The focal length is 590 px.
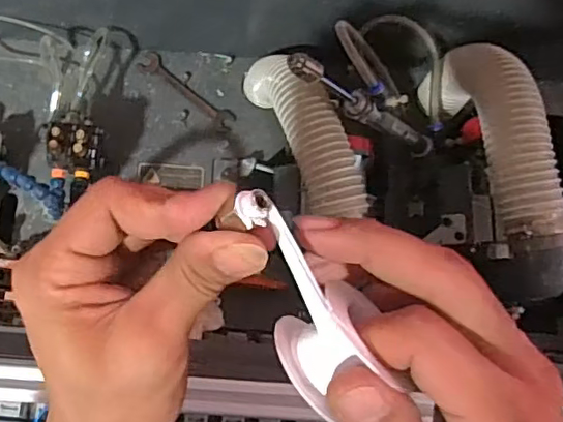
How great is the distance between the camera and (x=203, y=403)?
0.379 metres

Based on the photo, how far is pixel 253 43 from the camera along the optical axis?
0.734 meters

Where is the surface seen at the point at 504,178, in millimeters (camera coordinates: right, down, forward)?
(199, -32, 579)

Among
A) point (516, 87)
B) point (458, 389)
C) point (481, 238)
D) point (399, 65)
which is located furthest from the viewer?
point (399, 65)

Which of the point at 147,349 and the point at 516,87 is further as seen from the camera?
the point at 516,87

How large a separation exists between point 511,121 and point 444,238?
148mm

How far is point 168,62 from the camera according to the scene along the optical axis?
701mm

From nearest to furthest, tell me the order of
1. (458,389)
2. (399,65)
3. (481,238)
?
(458,389), (481,238), (399,65)

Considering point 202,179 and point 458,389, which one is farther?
point 202,179

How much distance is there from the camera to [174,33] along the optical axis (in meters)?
0.700

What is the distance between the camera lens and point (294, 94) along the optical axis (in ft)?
1.963

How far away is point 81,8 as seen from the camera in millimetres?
640

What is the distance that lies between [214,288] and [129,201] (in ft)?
0.152

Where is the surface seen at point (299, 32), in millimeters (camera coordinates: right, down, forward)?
(20, -222, 727)

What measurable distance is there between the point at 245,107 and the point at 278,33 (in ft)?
0.341

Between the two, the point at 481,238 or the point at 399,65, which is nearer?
the point at 481,238

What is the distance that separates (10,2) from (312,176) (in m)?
0.382

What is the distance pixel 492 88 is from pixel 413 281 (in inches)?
16.99

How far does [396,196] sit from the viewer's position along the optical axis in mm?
721

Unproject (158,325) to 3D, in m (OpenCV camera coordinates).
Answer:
(-0.047, 0.043, 0.221)

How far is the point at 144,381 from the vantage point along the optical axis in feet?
0.735

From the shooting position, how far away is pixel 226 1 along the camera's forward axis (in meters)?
0.700

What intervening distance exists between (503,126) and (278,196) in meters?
0.244
